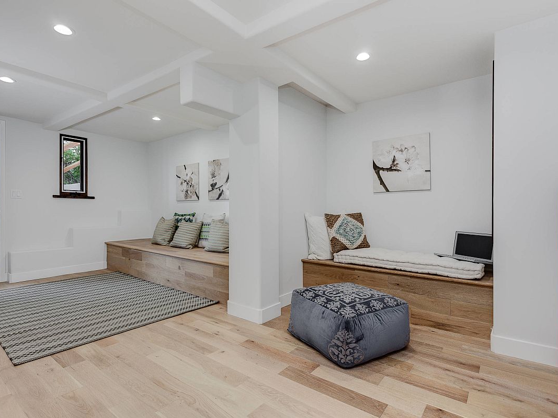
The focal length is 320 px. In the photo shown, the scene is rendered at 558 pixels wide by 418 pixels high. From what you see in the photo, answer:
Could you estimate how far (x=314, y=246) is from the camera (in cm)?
347

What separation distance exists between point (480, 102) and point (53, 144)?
5.67 metres

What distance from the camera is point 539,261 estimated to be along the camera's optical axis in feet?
6.89

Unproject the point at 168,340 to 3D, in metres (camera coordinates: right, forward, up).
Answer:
(-0.85, 2.45, -1.01)

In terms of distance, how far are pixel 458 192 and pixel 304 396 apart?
244 centimetres

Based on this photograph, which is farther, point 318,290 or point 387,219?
point 387,219

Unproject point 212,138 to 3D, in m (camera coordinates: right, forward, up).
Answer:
(-1.03, 4.94, 1.08)

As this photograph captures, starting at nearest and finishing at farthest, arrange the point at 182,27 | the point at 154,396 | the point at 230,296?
the point at 154,396
the point at 182,27
the point at 230,296

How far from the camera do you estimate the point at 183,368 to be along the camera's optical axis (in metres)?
2.04

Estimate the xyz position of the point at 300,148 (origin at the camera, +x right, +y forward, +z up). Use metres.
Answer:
(0.24, 3.53, 0.66)

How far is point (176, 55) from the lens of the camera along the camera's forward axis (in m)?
2.66

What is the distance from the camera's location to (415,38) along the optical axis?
2.37 meters

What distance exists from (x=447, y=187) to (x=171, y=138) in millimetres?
4422

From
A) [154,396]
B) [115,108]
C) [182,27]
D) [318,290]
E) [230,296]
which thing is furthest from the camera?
[115,108]

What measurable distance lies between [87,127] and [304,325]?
15.1 feet

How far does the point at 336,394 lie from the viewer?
1742 mm

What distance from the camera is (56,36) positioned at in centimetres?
238

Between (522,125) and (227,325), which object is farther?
(227,325)

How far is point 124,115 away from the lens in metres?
4.31

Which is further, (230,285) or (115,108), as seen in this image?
(115,108)

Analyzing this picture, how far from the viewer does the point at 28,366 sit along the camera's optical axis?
80.8 inches

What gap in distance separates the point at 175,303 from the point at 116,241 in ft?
8.92

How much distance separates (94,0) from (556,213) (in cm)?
316
